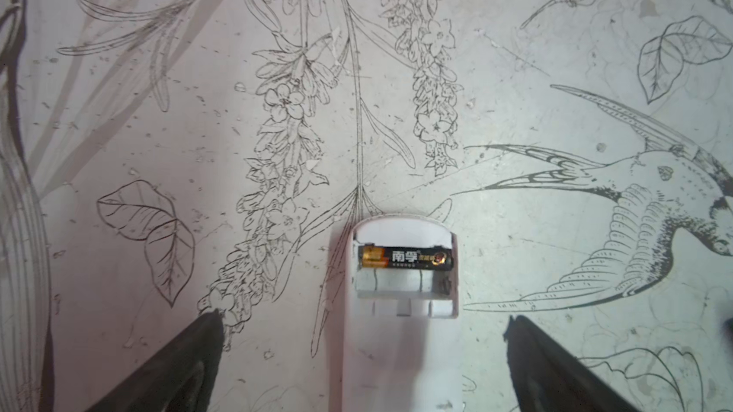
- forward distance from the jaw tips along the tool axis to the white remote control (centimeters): 2.4
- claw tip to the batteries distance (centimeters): 5.3
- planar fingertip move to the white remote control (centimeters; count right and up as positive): [1.9, -4.1]
